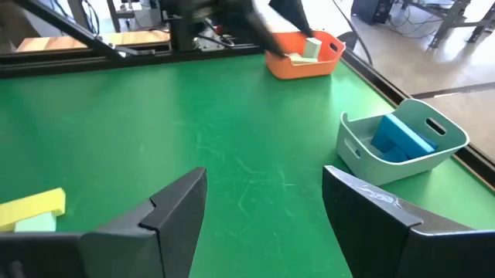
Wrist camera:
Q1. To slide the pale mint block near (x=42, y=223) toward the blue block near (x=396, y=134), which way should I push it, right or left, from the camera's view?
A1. right

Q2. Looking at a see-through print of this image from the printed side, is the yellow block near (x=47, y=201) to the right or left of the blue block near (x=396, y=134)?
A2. left

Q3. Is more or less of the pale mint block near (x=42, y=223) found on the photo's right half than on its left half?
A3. less

